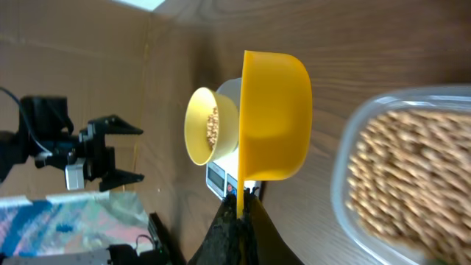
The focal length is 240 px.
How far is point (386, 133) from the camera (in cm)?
16.7
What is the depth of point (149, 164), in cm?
91.4
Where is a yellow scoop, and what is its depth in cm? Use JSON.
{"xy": [275, 120], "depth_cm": 9.7}
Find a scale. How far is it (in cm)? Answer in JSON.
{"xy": [223, 168], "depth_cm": 42.3}
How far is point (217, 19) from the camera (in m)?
0.512
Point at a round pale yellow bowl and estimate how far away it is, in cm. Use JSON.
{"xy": [202, 110], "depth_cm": 41.5}
